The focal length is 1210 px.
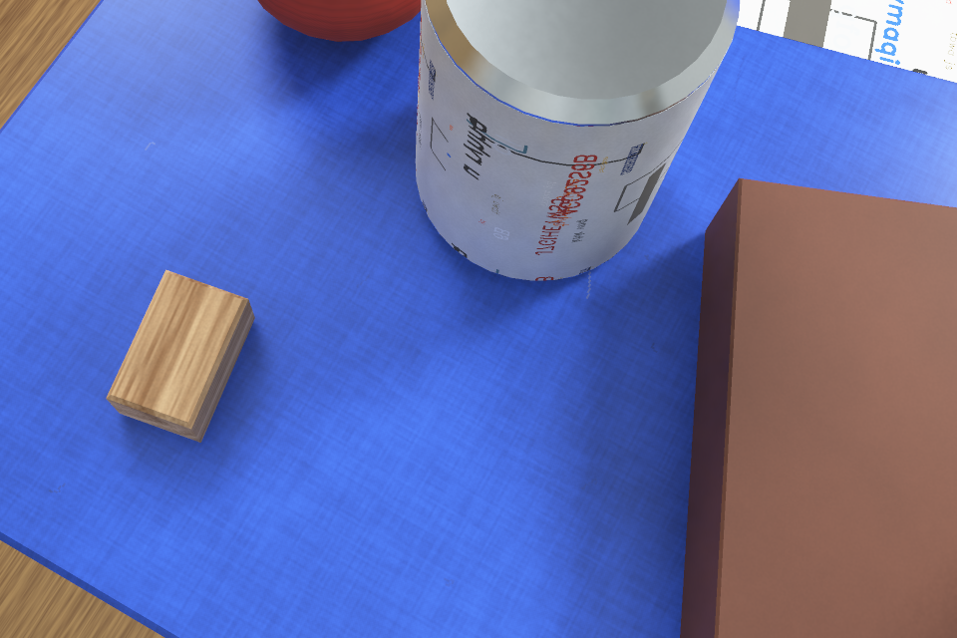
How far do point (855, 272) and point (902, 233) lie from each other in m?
0.019

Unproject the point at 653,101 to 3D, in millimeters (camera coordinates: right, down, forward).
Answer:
(39, -48, 270)

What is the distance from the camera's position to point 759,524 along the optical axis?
310 millimetres

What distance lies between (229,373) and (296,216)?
5.4cm

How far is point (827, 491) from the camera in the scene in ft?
1.029

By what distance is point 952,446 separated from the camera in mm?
320

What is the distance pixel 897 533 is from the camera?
12.26 inches

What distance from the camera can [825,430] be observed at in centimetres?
31.9

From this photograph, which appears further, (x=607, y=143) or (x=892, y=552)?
(x=892, y=552)

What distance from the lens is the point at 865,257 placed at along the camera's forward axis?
1.099 feet

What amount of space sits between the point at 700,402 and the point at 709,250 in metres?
0.048

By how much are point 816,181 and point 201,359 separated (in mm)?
199

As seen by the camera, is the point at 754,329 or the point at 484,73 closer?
the point at 484,73

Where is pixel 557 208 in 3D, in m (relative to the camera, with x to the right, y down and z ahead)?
(0.020, -0.028, 0.313)

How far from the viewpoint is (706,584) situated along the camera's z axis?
0.316 meters

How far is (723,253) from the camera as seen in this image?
34.8 centimetres

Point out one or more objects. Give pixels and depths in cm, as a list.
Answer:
- can [556, 122]: 26.9 cm

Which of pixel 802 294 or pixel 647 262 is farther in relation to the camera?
pixel 647 262
